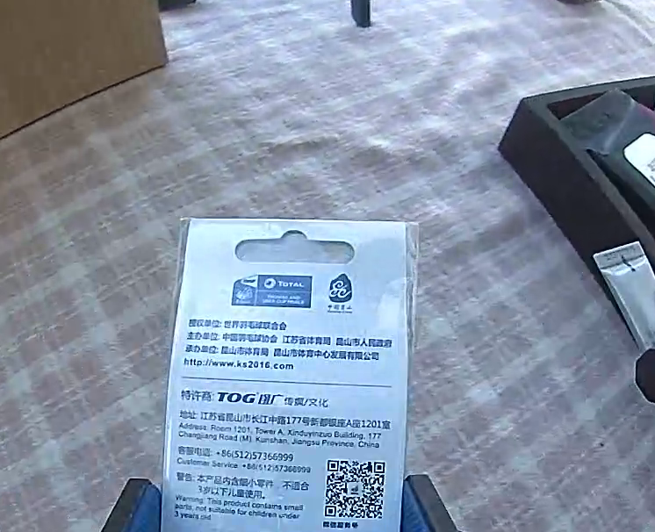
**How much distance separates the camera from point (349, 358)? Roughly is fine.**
approx. 116 millimetres

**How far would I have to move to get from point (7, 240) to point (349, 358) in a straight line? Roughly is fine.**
approx. 212 millimetres

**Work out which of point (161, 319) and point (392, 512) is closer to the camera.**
point (392, 512)

